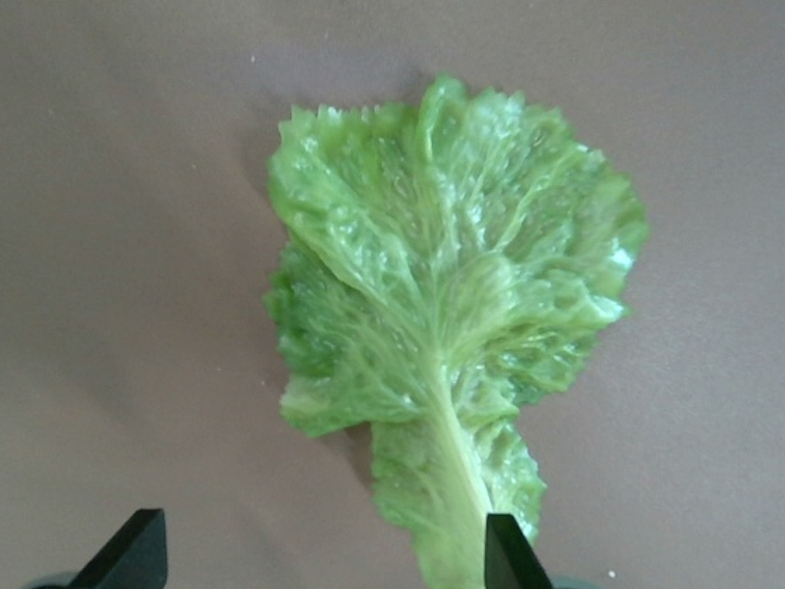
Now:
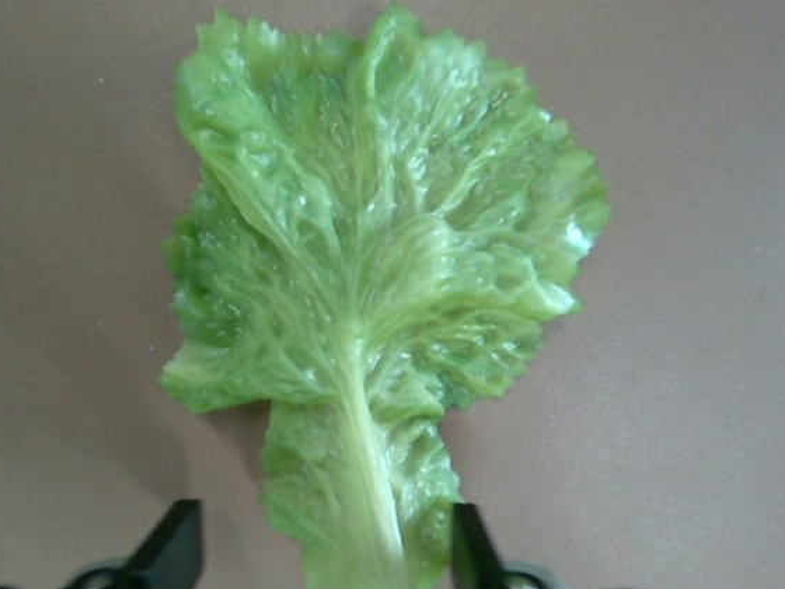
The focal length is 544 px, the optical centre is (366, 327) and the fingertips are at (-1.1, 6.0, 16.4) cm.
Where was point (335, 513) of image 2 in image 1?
[439, 506]
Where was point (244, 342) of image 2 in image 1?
[342, 371]
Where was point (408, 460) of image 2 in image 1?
[493, 455]
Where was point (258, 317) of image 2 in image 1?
[351, 349]
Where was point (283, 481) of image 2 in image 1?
[392, 484]
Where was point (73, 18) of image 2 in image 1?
[165, 119]
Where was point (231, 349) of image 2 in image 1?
[332, 378]
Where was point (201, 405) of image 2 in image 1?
[317, 431]
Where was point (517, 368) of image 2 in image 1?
[577, 365]
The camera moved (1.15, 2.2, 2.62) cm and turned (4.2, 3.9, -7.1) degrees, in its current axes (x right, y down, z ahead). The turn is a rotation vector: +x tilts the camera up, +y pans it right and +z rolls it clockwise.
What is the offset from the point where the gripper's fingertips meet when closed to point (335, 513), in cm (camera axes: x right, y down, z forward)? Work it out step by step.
In image 1: (439, 506)
Lens distortion: small
Without the rotation = (439, 506) rotated by (-4.2, -3.9, 7.1) degrees = (378, 556)
Parallax in x = 378 − 335 = 43 px
Pixels from centre = 378 − 366 = 12 px
Depth = (focal length × move right − pixels from centre × move ahead) ÷ parallax = (544 × 1.15 − 12 × 2.62) ÷ 43 = (625.6 − 31.44) ÷ 43 = 594.16 ÷ 43 = 13.8 cm
Right of the camera = (x − centre x) × depth ÷ focal length = (335 − 366) × 13.8 ÷ 544 = -0.8 cm
Down from the camera = (y − centre y) × depth ÷ focal length = (513 − 327) × 13.8 ÷ 544 = 4.7 cm
From the fingertips = (right, down, depth) − fingertips = (-0.8, 4.7, 13.8) − (-1.1, 6.0, 16.4) = (0.3, -1.3, -2.6) cm
Would closing now pinch that exact spot? maybe
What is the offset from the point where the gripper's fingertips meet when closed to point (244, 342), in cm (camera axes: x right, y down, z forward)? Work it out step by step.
In image 1: (342, 371)
Lens distortion: small
Without the rotation = (342, 371) rotated by (-4.2, -3.9, 7.1) degrees = (297, 406)
Parallax in y = 406 − 342 = 64 px
Pixels from centre = 406 − 327 = 79 px
Depth = (focal length × move down − pixels from centre × move ahead) ÷ parallax = (544 × 2.2 − 79 × 2.62) ÷ 64 = (1196.8 − 206.98) ÷ 64 = 989.82 ÷ 64 = 15.5 cm
Right of the camera = (x − centre x) × depth ÷ focal length = (244 − 366) × 15.5 ÷ 544 = -3.5 cm
Down from the camera = (y − centre y) × depth ÷ focal length = (342 − 327) × 15.5 ÷ 544 = 0.4 cm
From the fingertips = (right, down, depth) − fingertips = (-3.5, 0.4, 15.5) − (-1.1, 6.0, 16.4) = (-2.4, -5.6, -0.9) cm
Would closing now pinch that exact spot? no
